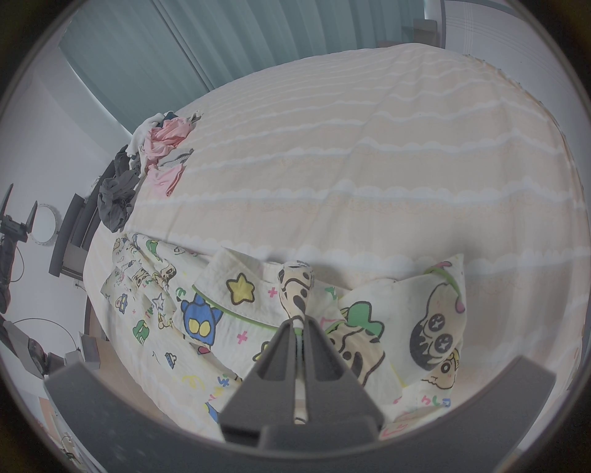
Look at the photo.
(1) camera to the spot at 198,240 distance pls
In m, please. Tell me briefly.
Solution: Somewhere near 0.206 m.
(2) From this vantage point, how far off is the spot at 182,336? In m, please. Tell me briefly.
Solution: Roughly 0.131 m from the viewpoint.
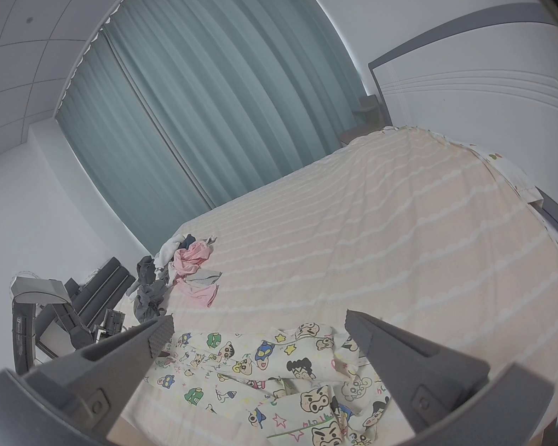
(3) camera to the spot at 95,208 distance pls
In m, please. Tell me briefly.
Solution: Somewhere near 1.805 m.
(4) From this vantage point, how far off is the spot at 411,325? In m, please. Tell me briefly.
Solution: Roughly 0.238 m from the viewpoint.
